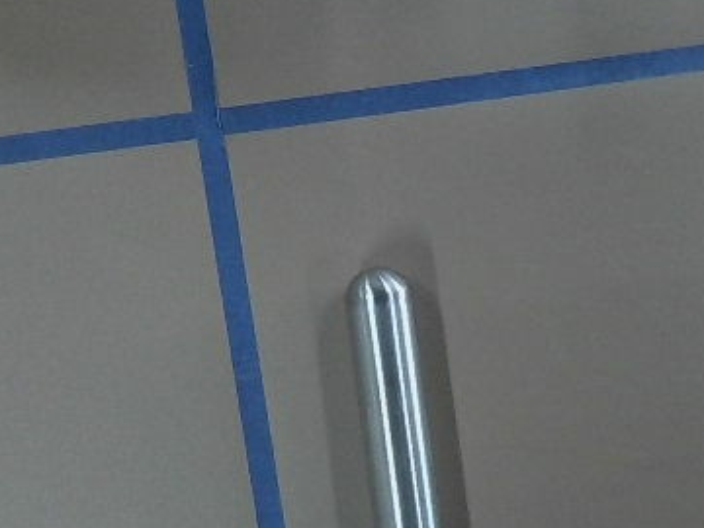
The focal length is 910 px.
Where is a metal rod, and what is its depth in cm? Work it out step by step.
Pixel: (382, 325)
Endpoints: (377, 508), (434, 501)
Size in pixels = √((434 - 377)² + (508 - 501)²) = 57 px
Actual size ≈ 2.1 cm
Distance = focal length · actual size / size in pixels = 910 · 2.1 / 57 = 33.5 cm
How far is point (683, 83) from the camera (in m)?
0.340
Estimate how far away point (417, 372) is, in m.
0.333
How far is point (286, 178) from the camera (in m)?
0.329
